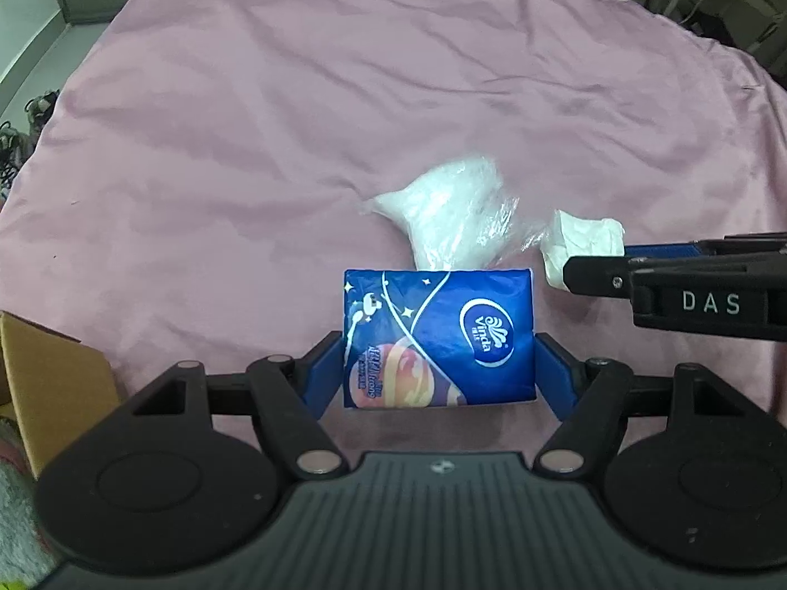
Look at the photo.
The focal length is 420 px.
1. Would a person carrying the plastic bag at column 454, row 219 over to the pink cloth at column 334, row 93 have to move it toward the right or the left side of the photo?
left
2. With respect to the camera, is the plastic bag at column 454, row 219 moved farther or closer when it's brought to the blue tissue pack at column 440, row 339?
closer
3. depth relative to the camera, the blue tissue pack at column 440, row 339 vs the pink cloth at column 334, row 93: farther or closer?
closer
